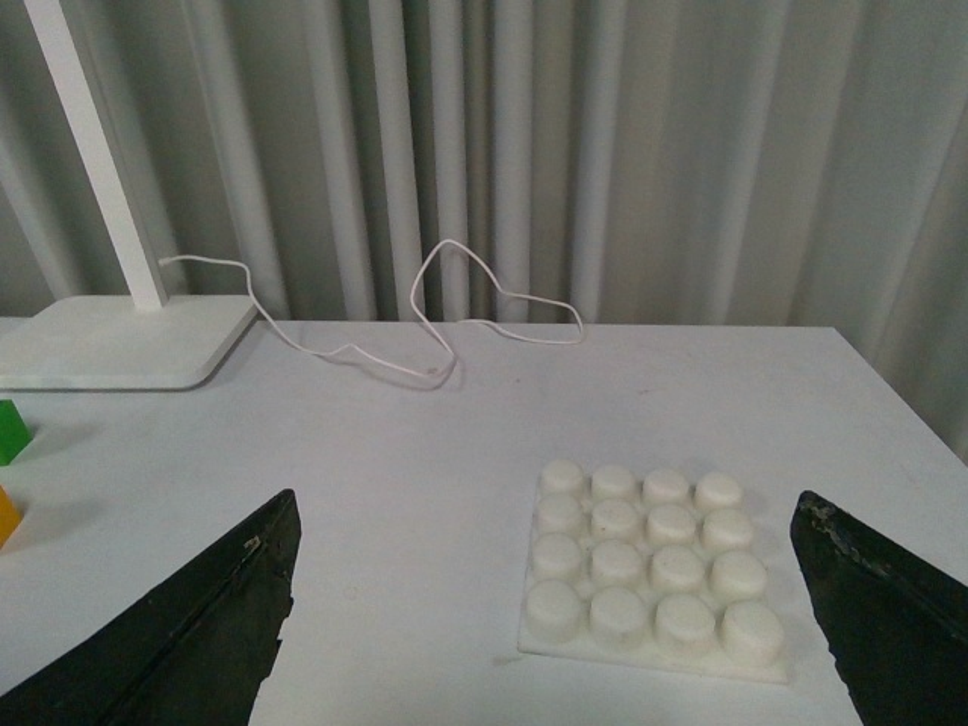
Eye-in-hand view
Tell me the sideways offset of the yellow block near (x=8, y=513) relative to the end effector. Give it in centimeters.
left by 29.5 centimeters
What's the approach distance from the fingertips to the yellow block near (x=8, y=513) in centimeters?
approx. 19.0 centimeters
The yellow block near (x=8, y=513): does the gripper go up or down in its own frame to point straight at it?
down
